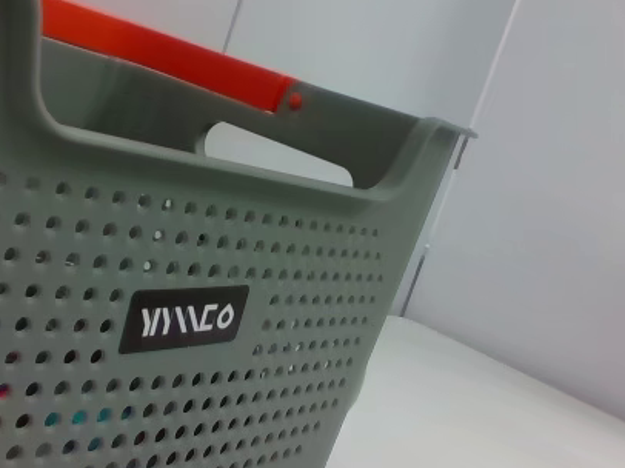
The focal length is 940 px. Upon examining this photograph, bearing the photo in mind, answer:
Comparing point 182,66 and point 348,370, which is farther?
point 182,66

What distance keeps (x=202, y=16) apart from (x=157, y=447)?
364mm

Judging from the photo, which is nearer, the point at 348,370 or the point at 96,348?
the point at 96,348

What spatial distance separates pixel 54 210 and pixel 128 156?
0.085ft

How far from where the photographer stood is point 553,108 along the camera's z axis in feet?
3.00

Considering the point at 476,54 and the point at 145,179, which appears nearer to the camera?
the point at 145,179

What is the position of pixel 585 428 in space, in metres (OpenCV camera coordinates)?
(0.222, 0.159, 0.793)

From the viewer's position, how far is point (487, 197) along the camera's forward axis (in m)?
0.95

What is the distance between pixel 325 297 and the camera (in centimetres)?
38.3

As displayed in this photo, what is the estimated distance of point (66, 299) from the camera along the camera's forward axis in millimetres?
271

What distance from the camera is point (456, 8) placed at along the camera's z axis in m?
0.85

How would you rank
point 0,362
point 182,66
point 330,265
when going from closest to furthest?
point 0,362
point 330,265
point 182,66

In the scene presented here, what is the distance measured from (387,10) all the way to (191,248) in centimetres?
51.7

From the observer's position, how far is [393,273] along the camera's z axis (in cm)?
42.5

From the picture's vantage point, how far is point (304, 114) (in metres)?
0.52

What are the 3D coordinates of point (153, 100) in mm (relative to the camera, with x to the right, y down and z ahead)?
(-96, -80, 558)

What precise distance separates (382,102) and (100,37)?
1.087ft

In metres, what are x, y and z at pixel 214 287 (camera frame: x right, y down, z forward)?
(-0.033, 0.018, 0.320)

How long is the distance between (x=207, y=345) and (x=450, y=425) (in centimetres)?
38.0

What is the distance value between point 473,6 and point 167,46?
1.336 ft

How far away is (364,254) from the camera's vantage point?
396 mm

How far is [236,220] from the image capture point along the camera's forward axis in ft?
1.04

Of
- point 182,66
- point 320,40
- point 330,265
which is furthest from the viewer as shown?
point 320,40
